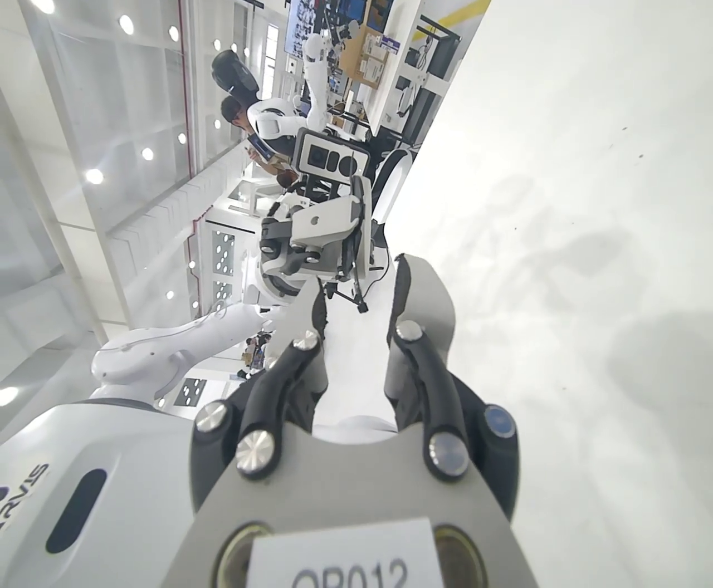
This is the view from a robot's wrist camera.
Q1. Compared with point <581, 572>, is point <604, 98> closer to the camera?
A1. No.

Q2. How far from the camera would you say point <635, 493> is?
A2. ~13.1 centimetres.

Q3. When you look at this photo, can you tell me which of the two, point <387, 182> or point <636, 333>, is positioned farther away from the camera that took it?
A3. Point <387, 182>.

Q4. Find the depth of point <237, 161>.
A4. ~560.3 centimetres.

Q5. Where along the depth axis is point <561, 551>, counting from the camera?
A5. ~15.2 centimetres.

